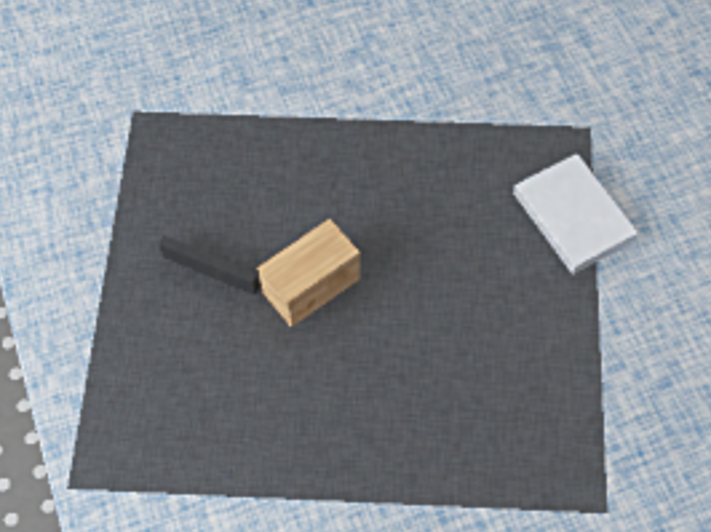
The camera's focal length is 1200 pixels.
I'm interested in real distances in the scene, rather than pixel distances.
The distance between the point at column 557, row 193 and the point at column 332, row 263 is 19.3 centimetres.
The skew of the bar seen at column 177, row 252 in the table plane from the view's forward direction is 62 deg.
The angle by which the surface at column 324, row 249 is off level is 0 deg.
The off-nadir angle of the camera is 27 deg.
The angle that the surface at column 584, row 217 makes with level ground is 0 deg.
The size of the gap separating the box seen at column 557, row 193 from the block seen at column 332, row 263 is 14.4 centimetres.
